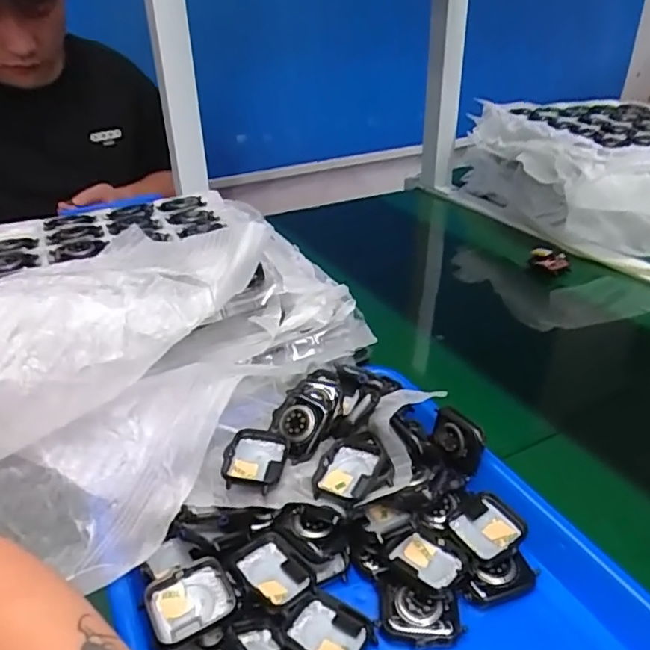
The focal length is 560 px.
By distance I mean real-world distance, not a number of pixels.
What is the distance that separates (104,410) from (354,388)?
0.17 meters

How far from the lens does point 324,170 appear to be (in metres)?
1.49

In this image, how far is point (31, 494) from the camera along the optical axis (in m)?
0.34

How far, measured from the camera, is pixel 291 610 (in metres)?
0.30

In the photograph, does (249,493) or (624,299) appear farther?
(624,299)

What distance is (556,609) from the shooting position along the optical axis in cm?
31.1

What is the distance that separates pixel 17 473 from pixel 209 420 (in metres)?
0.12

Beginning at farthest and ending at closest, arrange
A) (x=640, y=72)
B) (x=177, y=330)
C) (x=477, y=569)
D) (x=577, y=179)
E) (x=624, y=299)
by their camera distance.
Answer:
1. (x=640, y=72)
2. (x=624, y=299)
3. (x=577, y=179)
4. (x=177, y=330)
5. (x=477, y=569)

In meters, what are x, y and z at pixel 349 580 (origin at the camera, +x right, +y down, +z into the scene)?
(0.014, 0.150, 0.328)

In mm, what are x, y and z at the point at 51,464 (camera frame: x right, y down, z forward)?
(-170, 86, 346)

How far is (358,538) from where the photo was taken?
0.34 metres

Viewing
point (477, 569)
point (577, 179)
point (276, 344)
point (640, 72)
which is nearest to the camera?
point (477, 569)

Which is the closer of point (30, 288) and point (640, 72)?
point (30, 288)

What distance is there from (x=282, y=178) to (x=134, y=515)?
48.82 inches

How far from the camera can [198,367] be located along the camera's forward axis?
392 mm

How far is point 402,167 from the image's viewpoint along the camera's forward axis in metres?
1.51

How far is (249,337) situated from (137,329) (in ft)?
0.32

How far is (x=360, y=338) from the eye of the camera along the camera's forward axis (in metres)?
0.47

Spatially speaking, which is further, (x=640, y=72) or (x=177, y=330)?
(x=640, y=72)

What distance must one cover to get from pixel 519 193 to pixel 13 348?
28.05 inches

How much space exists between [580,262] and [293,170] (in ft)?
3.05

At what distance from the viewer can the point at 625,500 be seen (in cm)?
37.7

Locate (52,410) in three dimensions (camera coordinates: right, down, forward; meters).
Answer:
(-0.166, 0.052, 0.341)
